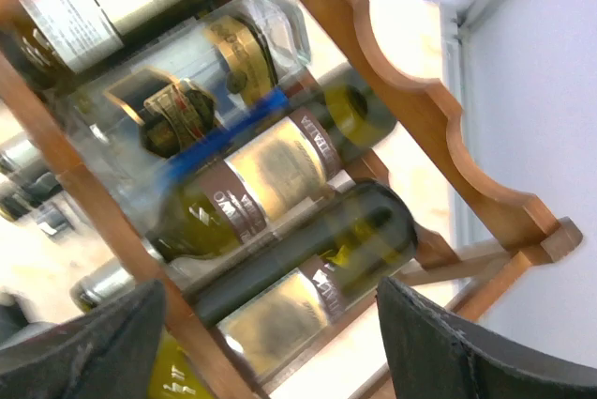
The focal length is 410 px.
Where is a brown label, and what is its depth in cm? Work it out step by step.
Position in the image: (235, 204)
Edges: (208, 168), (257, 233)
Size in pixels = sqrt((257 - 208)**2 + (233 - 168)**2) = 81 px
Physical size ~ 6.1 cm
Distance from the camera = focal length * physical size / size in pixels = 410 * 6.1 / 81 = 30.9 cm
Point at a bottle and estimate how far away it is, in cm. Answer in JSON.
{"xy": [285, 293], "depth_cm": 23.0}
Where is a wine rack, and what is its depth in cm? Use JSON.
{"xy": [536, 237], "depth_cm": 25.5}
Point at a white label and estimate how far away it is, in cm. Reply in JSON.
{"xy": [72, 23], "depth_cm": 29.8}
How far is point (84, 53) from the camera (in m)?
0.310
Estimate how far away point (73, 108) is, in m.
0.318
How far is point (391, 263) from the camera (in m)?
0.248
